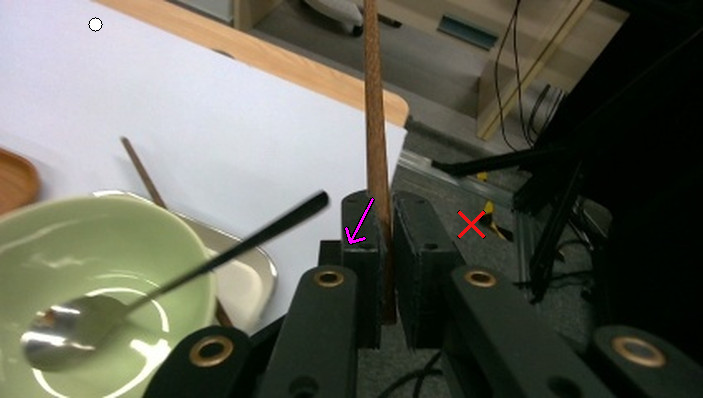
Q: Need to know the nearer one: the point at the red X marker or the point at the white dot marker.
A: The point at the white dot marker.
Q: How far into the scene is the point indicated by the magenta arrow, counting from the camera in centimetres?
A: About 8.0 cm.
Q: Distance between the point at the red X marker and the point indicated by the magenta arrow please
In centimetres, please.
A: About 122.5 cm.
